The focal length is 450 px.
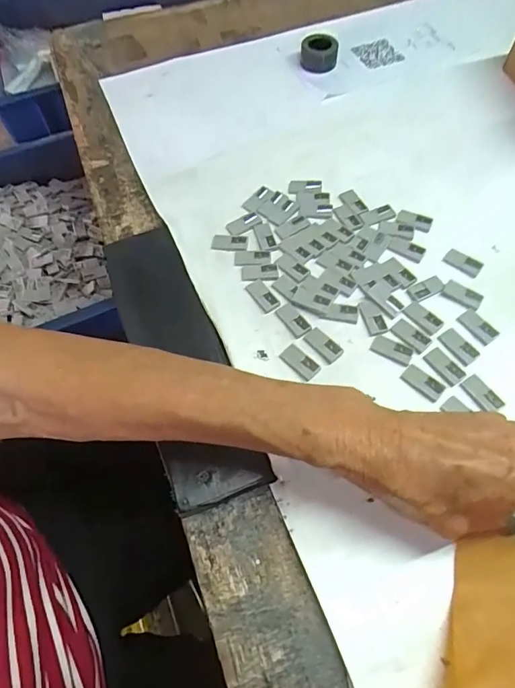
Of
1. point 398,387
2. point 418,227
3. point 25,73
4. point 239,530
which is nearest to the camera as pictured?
point 239,530

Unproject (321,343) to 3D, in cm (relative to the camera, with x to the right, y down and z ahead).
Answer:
(4.6, 0.0, 32.0)

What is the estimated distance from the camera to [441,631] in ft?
0.772

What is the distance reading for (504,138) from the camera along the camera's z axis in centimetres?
43.0

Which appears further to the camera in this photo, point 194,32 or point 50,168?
point 50,168

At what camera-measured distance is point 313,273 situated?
350mm

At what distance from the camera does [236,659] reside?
23.8 cm

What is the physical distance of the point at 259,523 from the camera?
0.880ft

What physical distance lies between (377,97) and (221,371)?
0.349 metres

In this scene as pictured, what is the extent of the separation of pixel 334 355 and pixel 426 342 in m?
0.067

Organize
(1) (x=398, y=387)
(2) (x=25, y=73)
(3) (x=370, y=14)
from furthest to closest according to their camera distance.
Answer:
(2) (x=25, y=73) → (3) (x=370, y=14) → (1) (x=398, y=387)

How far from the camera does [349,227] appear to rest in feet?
1.211

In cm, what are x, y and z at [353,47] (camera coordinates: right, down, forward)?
(10.4, -32.1, 48.7)

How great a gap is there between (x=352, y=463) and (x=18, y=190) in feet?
1.989

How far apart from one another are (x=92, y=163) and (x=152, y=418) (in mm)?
307

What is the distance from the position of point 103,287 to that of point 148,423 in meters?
0.353

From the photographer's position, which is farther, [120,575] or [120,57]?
[120,57]

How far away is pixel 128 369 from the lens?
9.30 inches

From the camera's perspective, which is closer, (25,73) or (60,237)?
(60,237)

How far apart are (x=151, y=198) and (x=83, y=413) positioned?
228 mm

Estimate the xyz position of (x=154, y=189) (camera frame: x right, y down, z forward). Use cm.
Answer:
(-9.4, -14.1, 41.1)

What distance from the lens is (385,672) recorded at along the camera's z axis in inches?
9.00

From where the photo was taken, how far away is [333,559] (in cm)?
25.3
